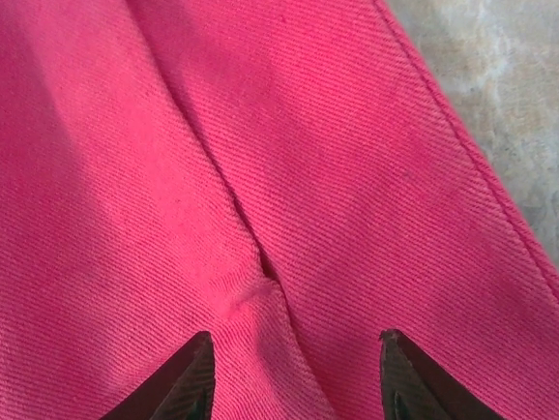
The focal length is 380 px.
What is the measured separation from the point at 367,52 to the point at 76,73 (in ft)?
0.31

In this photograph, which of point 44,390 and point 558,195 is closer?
point 558,195

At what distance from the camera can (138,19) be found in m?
0.12

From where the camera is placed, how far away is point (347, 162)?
10.4cm

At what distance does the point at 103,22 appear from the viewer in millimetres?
121

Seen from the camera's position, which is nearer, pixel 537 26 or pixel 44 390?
pixel 537 26

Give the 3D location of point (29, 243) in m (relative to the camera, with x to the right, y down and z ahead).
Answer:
(-0.079, 0.011, 0.122)

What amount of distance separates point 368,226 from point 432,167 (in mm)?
22

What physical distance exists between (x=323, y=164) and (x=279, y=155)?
0.01 meters

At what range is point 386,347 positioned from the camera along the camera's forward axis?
88 mm

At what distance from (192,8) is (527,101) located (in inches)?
3.88

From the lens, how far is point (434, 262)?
9.8cm

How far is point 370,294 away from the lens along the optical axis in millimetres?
100

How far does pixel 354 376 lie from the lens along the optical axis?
4.01 inches

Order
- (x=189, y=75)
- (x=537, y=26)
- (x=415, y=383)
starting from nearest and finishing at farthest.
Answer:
1. (x=415, y=383)
2. (x=537, y=26)
3. (x=189, y=75)

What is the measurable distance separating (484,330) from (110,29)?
139mm

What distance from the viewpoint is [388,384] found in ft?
0.28

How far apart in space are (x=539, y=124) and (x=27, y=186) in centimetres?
15.1

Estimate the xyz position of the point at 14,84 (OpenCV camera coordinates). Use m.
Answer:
(-0.089, -0.042, 0.129)

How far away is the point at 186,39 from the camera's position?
0.12 m

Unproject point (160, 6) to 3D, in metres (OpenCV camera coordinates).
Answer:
(-0.037, -0.064, 0.119)

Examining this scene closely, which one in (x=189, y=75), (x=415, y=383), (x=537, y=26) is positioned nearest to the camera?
(x=415, y=383)

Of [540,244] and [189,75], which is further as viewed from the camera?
[189,75]
